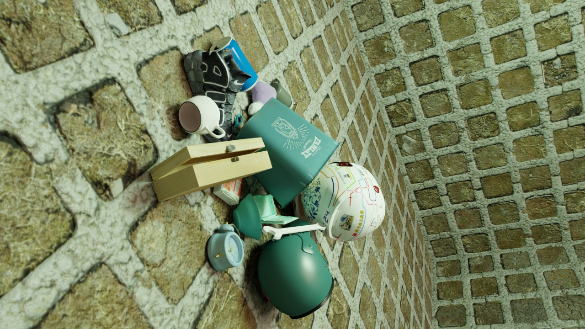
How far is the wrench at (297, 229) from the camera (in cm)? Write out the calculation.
Opposite edges: (262, 232), (324, 229)
True size parallel to the image plane ≈ 16.5 cm
Apparent size = √((324 - 262)² + (232 - 229)²) = 62 px
Focal length ≈ 420 px
Depth = focal length · true size / apparent size = 420 · 16.5 / 62 = 111.8 cm
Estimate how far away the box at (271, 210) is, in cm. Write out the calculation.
Opposite edges: (253, 196), (298, 218)
True size parallel to the image plane ≈ 13.7 cm
Apparent size = √((298 - 253)² + (218 - 196)²) = 50 px
Depth = focal length · true size / apparent size = 420 · 13.7 / 50 = 115.1 cm
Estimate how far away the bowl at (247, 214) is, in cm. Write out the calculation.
Opposite edges: (249, 193), (256, 239)
True size parallel to the image plane ≈ 11.8 cm
Apparent size = √((256 - 249)² + (239 - 193)²) = 47 px
Depth = focal length · true size / apparent size = 420 · 11.8 / 47 = 105.4 cm
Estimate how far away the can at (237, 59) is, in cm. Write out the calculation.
Opposite edges: (217, 41), (252, 87)
True size parallel to the image plane ≈ 16.5 cm
Apparent size = √((252 - 217)² + (87 - 41)²) = 58 px
Depth = focal length · true size / apparent size = 420 · 16.5 / 58 = 119.5 cm
